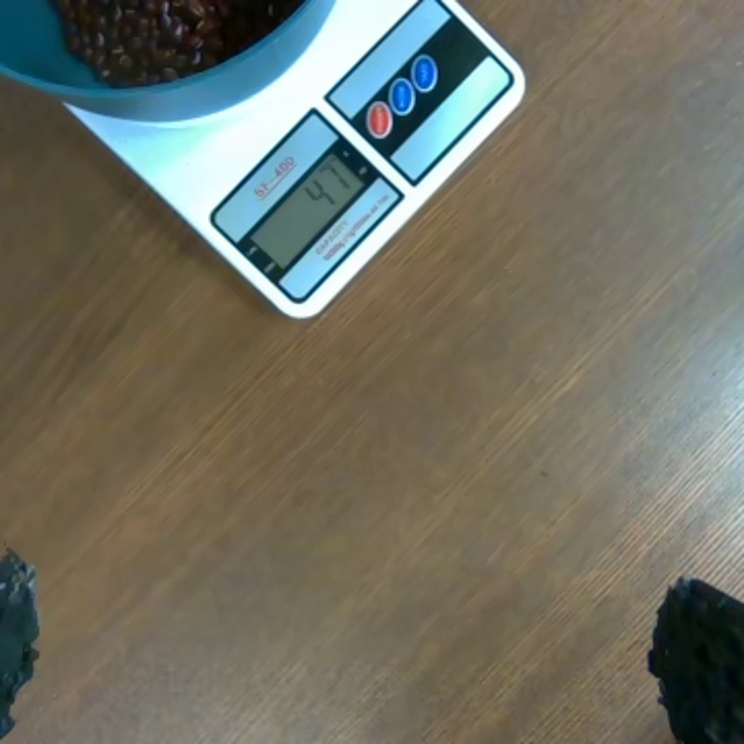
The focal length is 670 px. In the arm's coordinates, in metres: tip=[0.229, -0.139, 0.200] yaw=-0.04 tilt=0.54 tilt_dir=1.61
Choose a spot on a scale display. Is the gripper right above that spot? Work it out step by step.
Scale display: at (311, 211)
Where the gripper would land: (375, 487)
Gap right in the image: about -0.029 m
Gap up in the image: about 0.121 m
Image right, in the arm's axes = (cos(yaw), sin(yaw)) = (cos(-0.04), sin(-0.04)) = (0.999, -0.040)
Image up, in the arm's axes = (-sin(yaw), cos(yaw)) = (0.040, 0.999)
Move = gap right * image right + gap up * image up = -0.029 * (0.999, -0.040) + 0.121 * (0.040, 0.999) = (-0.024, 0.122) m
Goal = tip + move = (0.229, -0.139) + (-0.024, 0.122) = (0.205, -0.017) m
Distance to move = sqrt((-0.024)^2 + 0.122^2) = 0.124 m
Lined up (within 0.02 m)? 0.124 >= 0.02, so no
